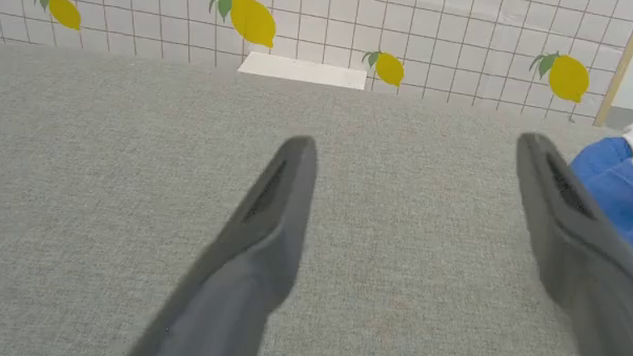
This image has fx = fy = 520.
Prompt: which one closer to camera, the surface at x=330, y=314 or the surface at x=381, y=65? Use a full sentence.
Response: Weighing the surface at x=330, y=314 against the surface at x=381, y=65 for camera distance, the nearer is the surface at x=330, y=314.

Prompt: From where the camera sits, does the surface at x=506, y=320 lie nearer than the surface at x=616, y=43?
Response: Yes.

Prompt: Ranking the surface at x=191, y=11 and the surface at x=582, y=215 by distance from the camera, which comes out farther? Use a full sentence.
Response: Of the two, the surface at x=191, y=11 and the surface at x=582, y=215, the farther is the surface at x=191, y=11.

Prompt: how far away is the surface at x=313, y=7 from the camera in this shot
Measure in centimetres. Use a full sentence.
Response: The z-distance from the camera to the surface at x=313, y=7 is 87.3 centimetres.

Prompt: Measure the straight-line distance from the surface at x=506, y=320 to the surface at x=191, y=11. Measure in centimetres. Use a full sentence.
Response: Between the surface at x=506, y=320 and the surface at x=191, y=11, the distance is 82.5 centimetres.

